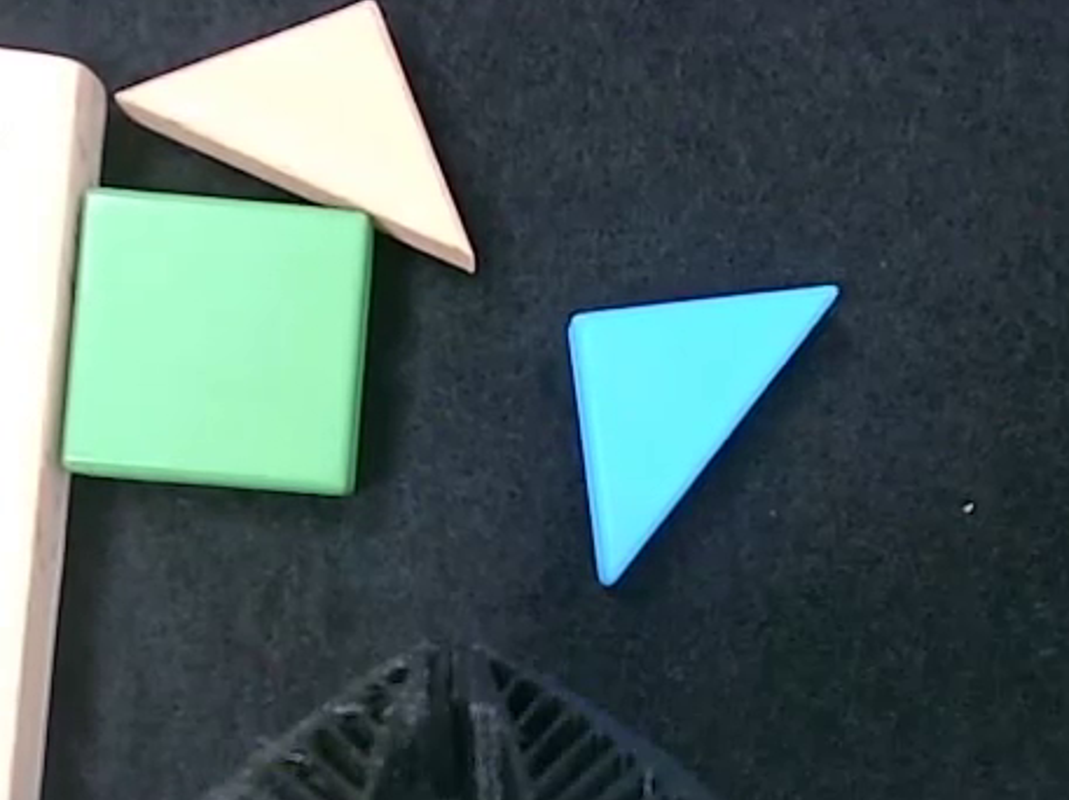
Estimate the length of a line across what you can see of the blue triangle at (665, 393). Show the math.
Actual span ~ 2.5 cm
Endpoints: (571, 320), (724, 439)
Span in the image = sqrt((724 - 571)**2 + (439 - 320)**2) = 194 px
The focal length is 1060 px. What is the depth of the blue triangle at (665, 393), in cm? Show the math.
Distance from the camera = focal length * actual span / span in the image = 1060 * 2.5 / 194 = 13.7 cm
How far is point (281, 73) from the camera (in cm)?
13.7
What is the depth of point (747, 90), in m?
0.143
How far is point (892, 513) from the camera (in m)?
0.143
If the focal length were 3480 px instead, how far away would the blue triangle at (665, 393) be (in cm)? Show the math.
Distance from the camera = focal length * actual span / span in the image = 3480 * 2.5 / 194 = 44.8 cm
